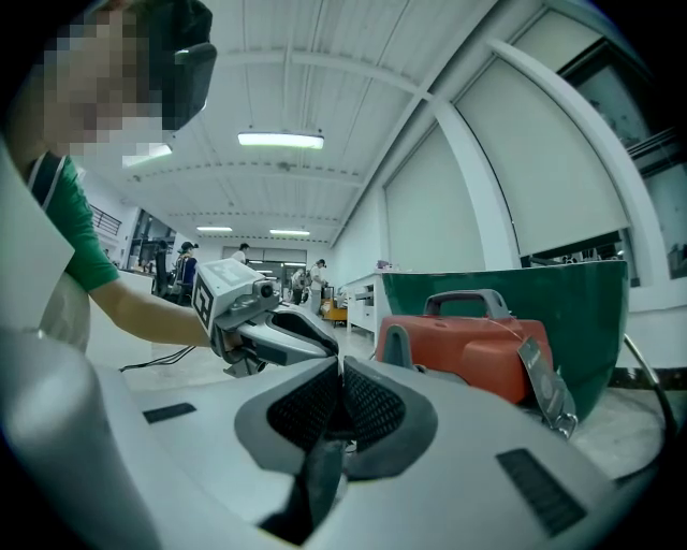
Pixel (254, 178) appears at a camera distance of 281.1 cm.
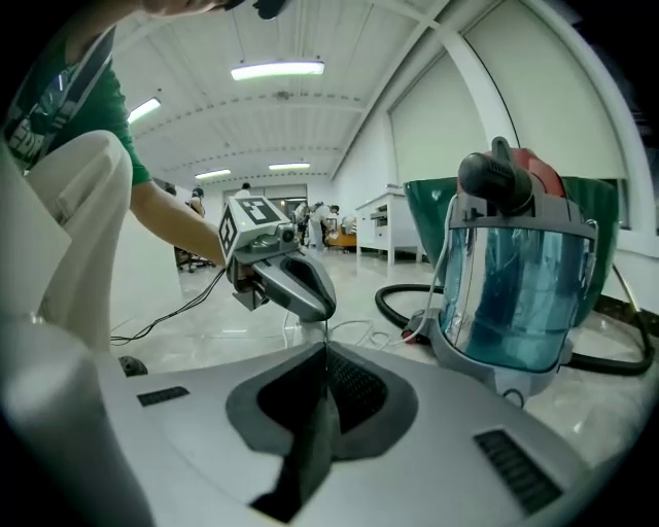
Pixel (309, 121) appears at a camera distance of 264.8 cm.
